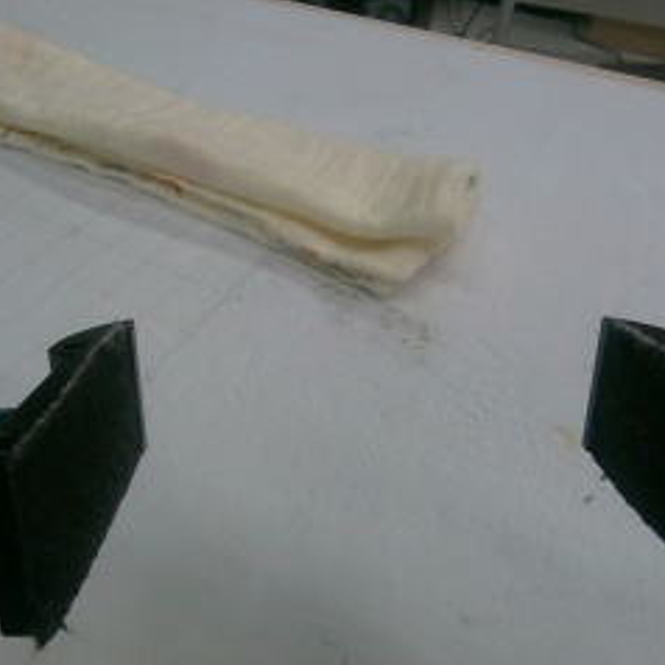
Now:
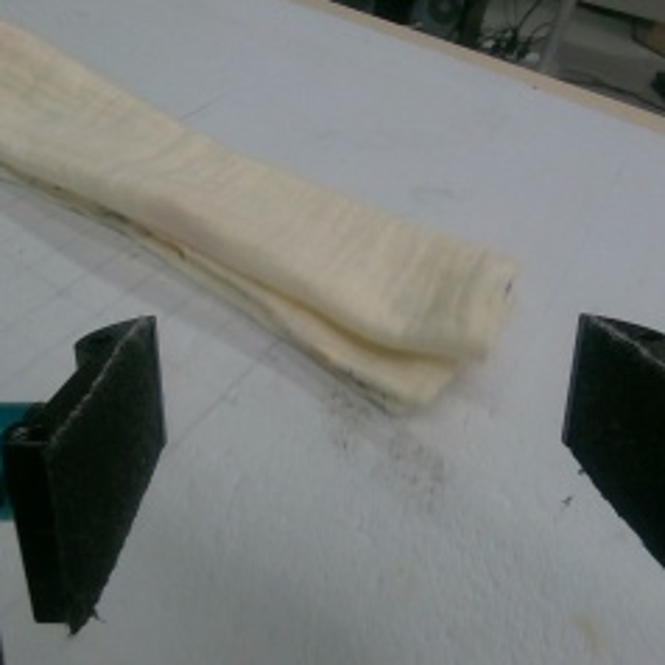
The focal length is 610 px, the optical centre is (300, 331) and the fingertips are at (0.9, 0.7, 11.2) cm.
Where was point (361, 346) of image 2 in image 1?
[345, 245]
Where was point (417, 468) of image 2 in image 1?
[406, 332]
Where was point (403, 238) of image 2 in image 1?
[377, 159]
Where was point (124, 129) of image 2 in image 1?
[123, 92]
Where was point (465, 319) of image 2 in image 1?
[434, 202]
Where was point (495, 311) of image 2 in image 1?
[460, 194]
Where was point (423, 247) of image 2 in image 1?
[395, 163]
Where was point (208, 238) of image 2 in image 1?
[204, 166]
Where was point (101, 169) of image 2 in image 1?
[106, 117]
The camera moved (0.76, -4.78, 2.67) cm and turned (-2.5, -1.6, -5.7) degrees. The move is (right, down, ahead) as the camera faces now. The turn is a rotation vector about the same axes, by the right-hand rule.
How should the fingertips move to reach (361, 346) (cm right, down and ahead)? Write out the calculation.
Same point in image 1: (345, 245)
Lens distortion: small
With the camera's turn undone = (345, 245) rotated by (2.5, 1.6, 5.7) degrees = (372, 223)
Shift in y = 223 − 346 = -123 px
Pixels from centre = 223 − 331 = -108 px
Depth = (focal length × move down − pixels from centre × move ahead) / shift = (610 × (-4.78) − (-108) × 2.67) / (-123) = (-2915.8 − (-288.36)) / (-123) = -2627.44 / (-123) = 21.4 cm
Right of the camera = (x − centre x) × depth / focal length = (361 − 300) × 21.4 / 610 = 2.1 cm
Down from the camera = (y − centre y) × depth / focal length = (346 − 331) × 21.4 / 610 = 0.5 cm
Offset = (right, down, depth) − fingertips = (2.1, 0.5, 21.4) − (0.9, 0.7, 11.2) = (1.2, -0.2, 10.2) cm
Would closing now pinch that exact spot? no
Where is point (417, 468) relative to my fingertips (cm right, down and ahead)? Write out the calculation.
Same point in image 1: (406, 332)
Lens distortion: small
With the camera's turn undone = (406, 332) rotated by (2.5, 1.6, 5.7) degrees = (424, 317)
Shift in y = 317 − 468 = -151 px
Pixels from centre = 317 − 331 = -14 px
Depth = (focal length × move down − pixels from centre × move ahead) / shift = (610 × (-4.78) − (-14) × 2.67) / (-151) = (-2915.8 − (-37.38)) / (-151) = -2878.42 / (-151) = 19.1 cm
Right of the camera = (x − centre x) × depth / focal length = (417 − 300) × 19.1 / 610 = 3.7 cm
Down from the camera = (y − centre y) × depth / focal length = (468 − 331) × 19.1 / 610 = 4.3 cm
Offset = (right, down, depth) − fingertips = (3.7, 4.3, 19.1) − (0.9, 0.7, 11.2) = (2.8, 3.6, 7.9) cm
Would closing now pinch that exact spot? no
